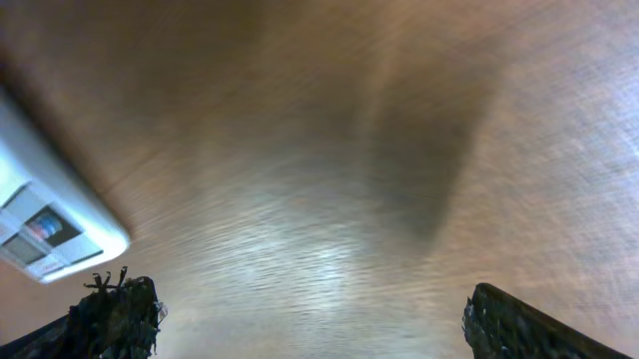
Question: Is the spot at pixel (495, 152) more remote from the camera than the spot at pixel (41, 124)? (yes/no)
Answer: No.

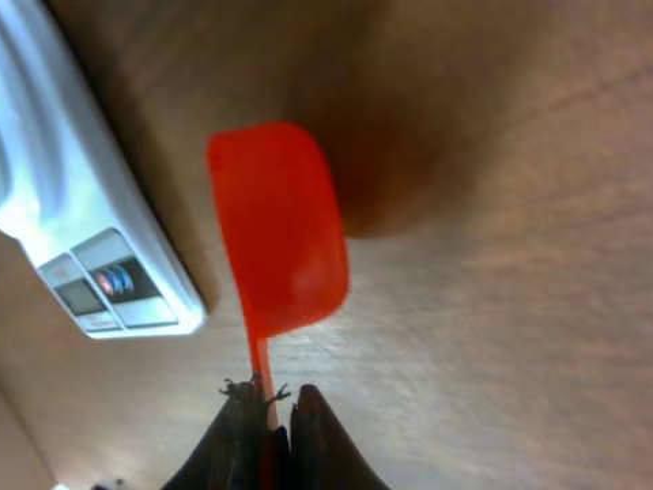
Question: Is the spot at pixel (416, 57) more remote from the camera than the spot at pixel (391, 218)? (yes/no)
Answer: No.

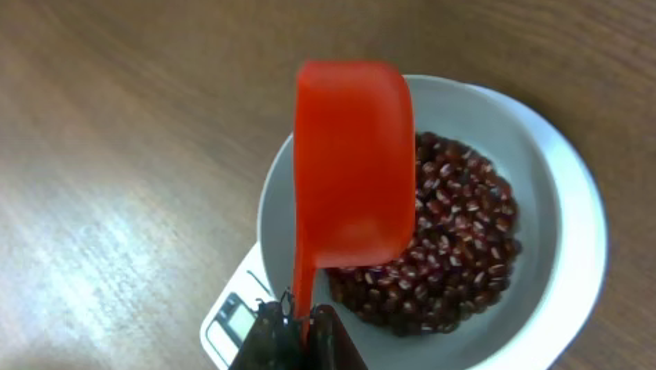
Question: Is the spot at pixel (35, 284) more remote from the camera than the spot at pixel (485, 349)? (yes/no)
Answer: Yes.

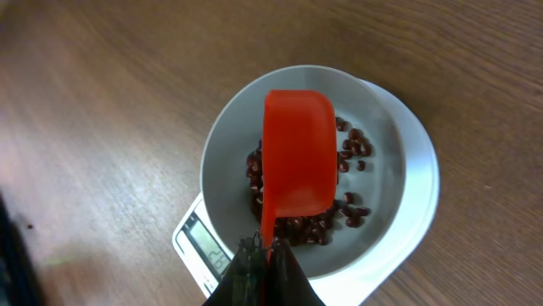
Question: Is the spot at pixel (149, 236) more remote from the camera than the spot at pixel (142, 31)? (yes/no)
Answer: No.

